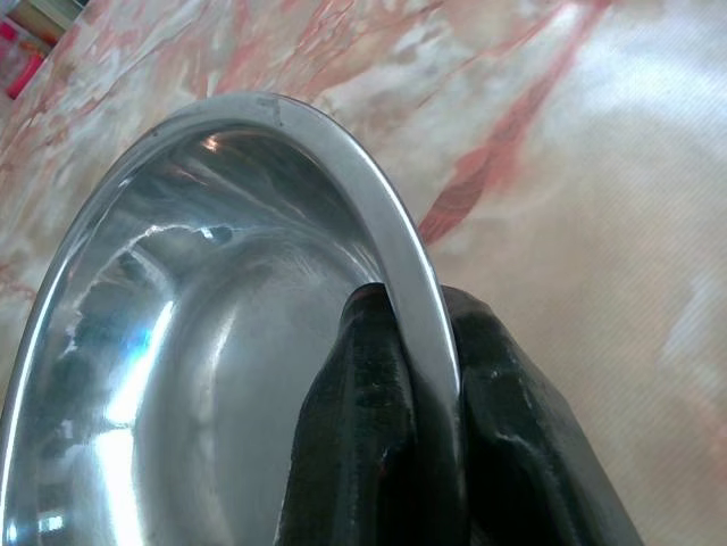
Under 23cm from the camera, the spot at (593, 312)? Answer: yes
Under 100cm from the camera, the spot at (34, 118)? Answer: yes
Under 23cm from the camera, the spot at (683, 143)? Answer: yes
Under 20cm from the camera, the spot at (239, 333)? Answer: yes
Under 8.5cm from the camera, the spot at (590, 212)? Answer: no
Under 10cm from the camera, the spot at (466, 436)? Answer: yes
